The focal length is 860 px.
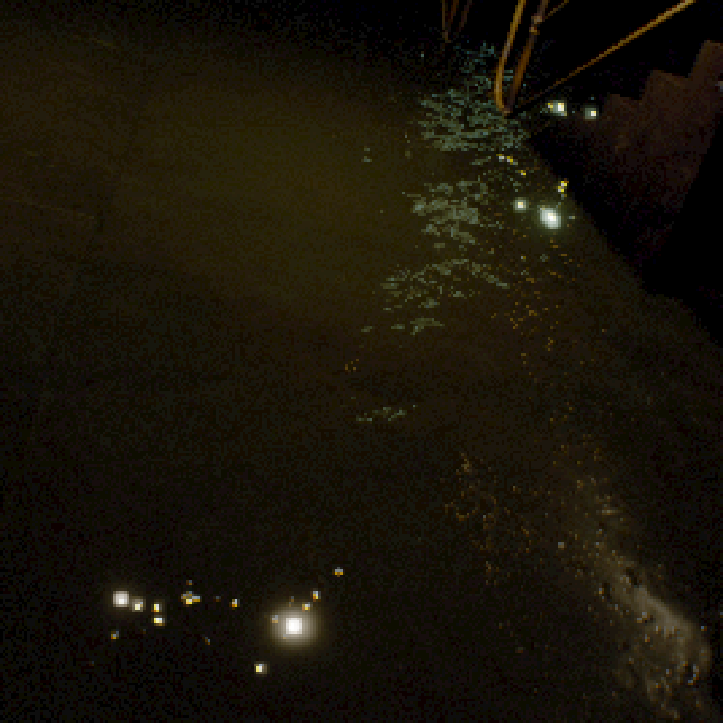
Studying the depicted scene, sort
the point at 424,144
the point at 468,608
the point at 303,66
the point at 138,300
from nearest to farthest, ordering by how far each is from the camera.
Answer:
the point at 468,608
the point at 138,300
the point at 424,144
the point at 303,66

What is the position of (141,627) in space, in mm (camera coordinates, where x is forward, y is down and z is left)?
(1563, 439, 371)

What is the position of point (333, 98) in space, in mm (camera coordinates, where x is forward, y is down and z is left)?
(4459, -1416, 148)

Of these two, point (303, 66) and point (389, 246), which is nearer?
point (389, 246)

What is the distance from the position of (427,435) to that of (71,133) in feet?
5.35

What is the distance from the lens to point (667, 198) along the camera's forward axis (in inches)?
107

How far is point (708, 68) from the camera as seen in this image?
101 inches

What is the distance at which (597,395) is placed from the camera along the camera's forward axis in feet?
8.51

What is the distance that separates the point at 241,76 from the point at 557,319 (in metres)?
2.34

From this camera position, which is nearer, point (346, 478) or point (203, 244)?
point (346, 478)

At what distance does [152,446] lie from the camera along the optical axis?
1.93m

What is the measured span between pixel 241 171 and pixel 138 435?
1.64 meters

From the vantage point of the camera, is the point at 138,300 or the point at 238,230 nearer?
the point at 138,300

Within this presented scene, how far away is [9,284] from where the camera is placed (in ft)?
6.74

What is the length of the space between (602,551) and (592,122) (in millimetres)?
2013

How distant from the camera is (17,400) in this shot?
175 centimetres

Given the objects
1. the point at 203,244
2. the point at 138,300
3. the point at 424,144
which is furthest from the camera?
the point at 424,144

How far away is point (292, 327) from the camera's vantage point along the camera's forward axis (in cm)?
247

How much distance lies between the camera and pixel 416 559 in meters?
1.86

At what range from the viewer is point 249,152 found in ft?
11.5

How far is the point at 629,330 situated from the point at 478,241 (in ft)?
2.65

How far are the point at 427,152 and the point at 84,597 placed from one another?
9.86 ft

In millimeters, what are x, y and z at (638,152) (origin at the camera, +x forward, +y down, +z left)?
(2916, -738, -969)
